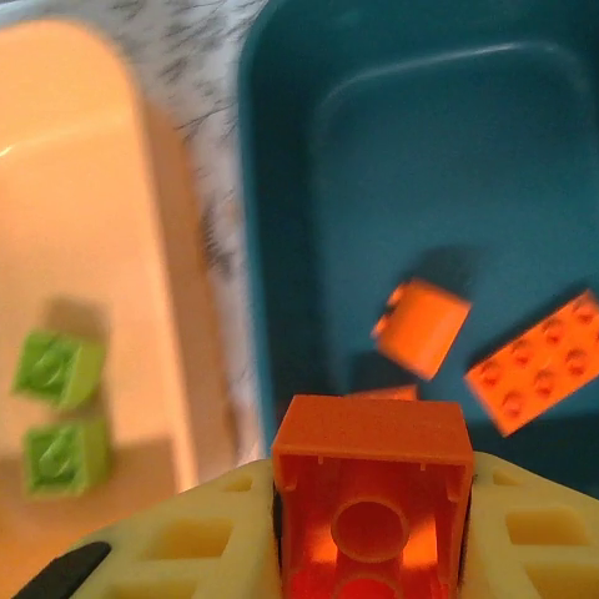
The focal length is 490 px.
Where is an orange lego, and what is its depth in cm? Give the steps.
Location: (575, 343)
Edges: (526, 330), (569, 394)
Size in the image = √((569 - 526)² + (394 - 330)²) = 77 px
Physical size ≈ 3.2 cm
Distance from the camera = focal length × physical size / size in the image = 490 × 3.2 / 77 = 20.4 cm
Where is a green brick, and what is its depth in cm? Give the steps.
Location: (60, 367)
Edges: (52, 404), (66, 336)
Size in the image = √((66 - 52)² + (404 - 336)²) = 69 px
Physical size ≈ 3.4 cm
Distance from the camera = focal length × physical size / size in the image = 490 × 3.4 / 69 = 24.1 cm
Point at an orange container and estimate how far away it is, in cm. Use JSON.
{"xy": [79, 240], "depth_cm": 26.2}
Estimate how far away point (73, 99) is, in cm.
24.2
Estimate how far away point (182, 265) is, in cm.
20.6
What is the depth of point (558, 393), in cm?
20.7
